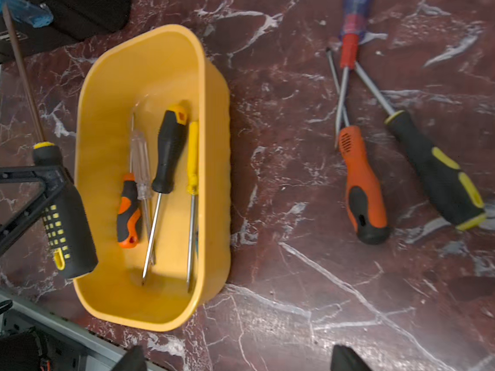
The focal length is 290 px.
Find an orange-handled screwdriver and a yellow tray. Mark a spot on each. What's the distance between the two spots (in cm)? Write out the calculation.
Orange-handled screwdriver: at (363, 193), depth ≈ 20.6 cm
Yellow tray: at (155, 71), depth ≈ 31.5 cm
Difference in the image plane ≈ 21.6 cm
Depth difference = 31.5 - 20.6 = 10.9 cm
Straight-line distance = sqrt(difference in the image plane^2 + depth difference^2) = sqrt(21.6^2 + 10.9^2) = 24.2 cm
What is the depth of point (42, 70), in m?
0.481
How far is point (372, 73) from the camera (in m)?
0.233
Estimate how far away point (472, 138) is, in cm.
19.9
